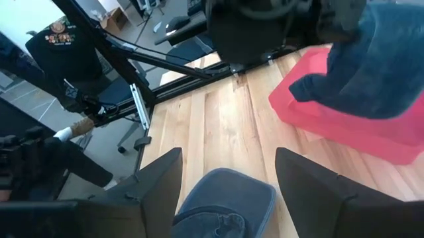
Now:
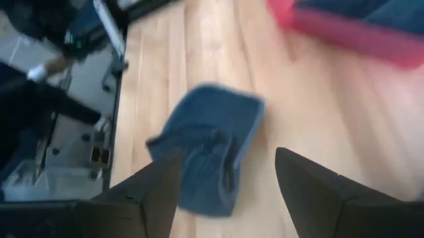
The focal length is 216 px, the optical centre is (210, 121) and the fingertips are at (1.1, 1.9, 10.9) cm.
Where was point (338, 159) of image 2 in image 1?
out of view
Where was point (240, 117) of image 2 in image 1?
[253, 202]
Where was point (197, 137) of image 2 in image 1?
[212, 221]
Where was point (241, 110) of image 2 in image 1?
[255, 194]
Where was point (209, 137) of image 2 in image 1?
[223, 221]
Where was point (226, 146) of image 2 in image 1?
[239, 232]
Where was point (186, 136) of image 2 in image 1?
[201, 220]
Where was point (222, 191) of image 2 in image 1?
out of view
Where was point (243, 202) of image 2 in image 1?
out of view
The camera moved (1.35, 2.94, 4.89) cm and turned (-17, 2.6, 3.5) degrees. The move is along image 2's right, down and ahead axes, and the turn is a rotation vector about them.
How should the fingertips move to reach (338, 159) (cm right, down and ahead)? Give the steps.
Same point in image 1: out of view, so can't triangulate
Depth ≈ 29.3 cm
Right of the camera ≈ 17.6 cm
Down from the camera ≈ 5.3 cm
From the fingertips = (right, down, depth) − fingertips = (17.6, 5.3, 29.3) − (1.1, 1.9, 10.9) = (16.5, 3.4, 18.4) cm
Would closing now pinch that exact spot? no
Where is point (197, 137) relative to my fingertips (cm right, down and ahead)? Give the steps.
Same point in image 1: (212, 221)
Lens distortion: small, but the shift is too small to rely on once the turn is undone
Depth ≈ 36.9 cm
Right of the camera = (x − centre x) × depth ÷ focal length = (197 − 210) × 36.9 ÷ 216 = -2.2 cm
Down from the camera = (y − centre y) × depth ÷ focal length = (137 − 121) × 36.9 ÷ 216 = 2.7 cm
From the fingertips = (right, down, depth) − fingertips = (-2.2, 2.7, 36.9) − (1.1, 1.9, 10.9) = (-3.3, 0.8, 26.0) cm
Would closing now pinch that exact spot? no
